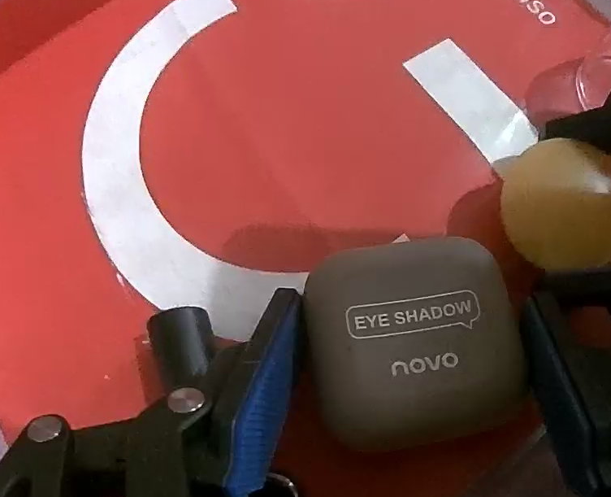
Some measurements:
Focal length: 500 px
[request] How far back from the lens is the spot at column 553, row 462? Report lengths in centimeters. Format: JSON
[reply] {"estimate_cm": 11.0}
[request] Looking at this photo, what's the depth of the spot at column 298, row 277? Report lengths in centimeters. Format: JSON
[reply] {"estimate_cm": 13.6}
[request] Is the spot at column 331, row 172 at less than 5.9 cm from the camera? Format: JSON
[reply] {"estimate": false}
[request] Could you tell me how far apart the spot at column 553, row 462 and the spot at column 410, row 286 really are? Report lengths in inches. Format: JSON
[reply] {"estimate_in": 2.4}
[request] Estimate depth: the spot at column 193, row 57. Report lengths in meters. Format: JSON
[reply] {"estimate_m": 0.159}
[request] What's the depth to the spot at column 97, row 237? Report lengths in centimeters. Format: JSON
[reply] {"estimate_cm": 14.2}
